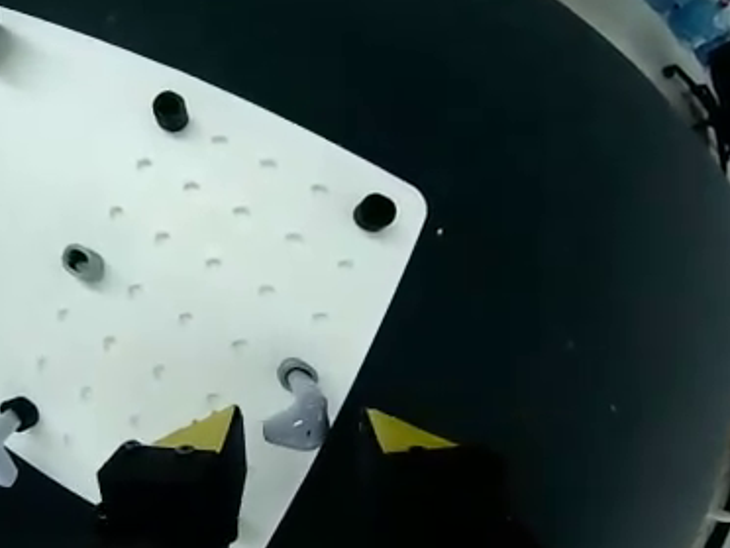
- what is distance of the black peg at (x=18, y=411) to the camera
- The black peg at (x=18, y=411) sits about 9.6 cm away.
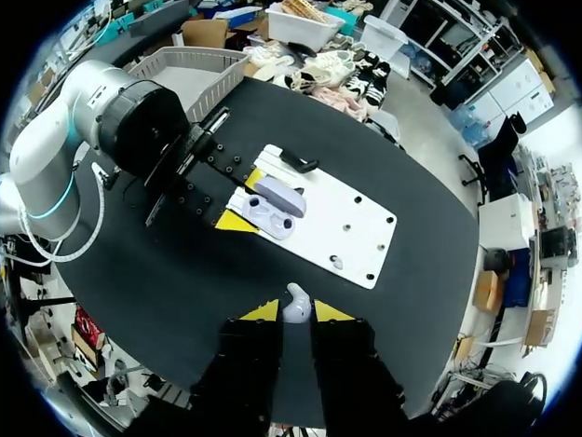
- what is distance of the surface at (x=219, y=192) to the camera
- The surface at (x=219, y=192) sits about 33.1 cm away.
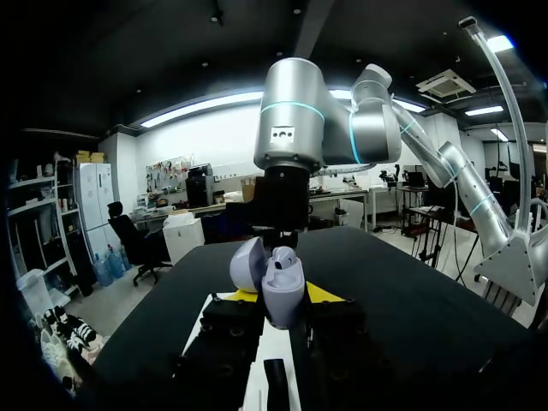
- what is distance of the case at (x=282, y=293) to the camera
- The case at (x=282, y=293) sits about 9.1 cm away.
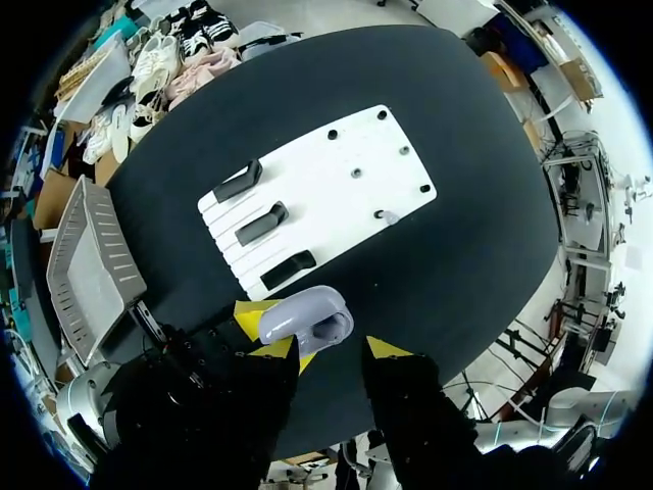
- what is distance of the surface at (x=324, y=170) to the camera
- The surface at (x=324, y=170) sits about 25.7 cm away.
